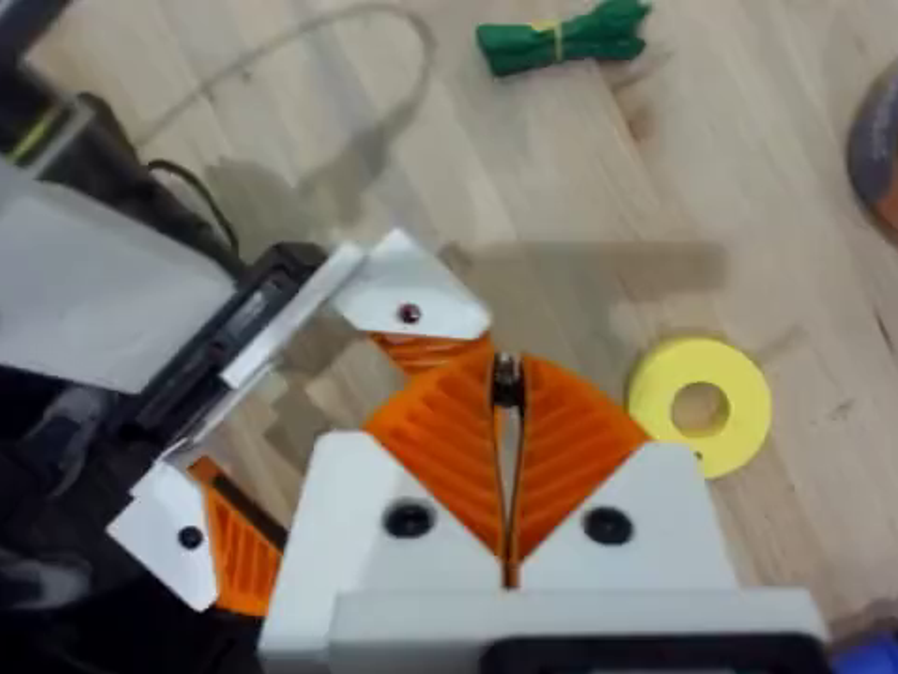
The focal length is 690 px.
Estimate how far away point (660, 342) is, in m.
0.441
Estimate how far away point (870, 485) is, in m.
0.453
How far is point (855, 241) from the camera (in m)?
0.430
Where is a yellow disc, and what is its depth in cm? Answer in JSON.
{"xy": [686, 363], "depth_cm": 42.8}
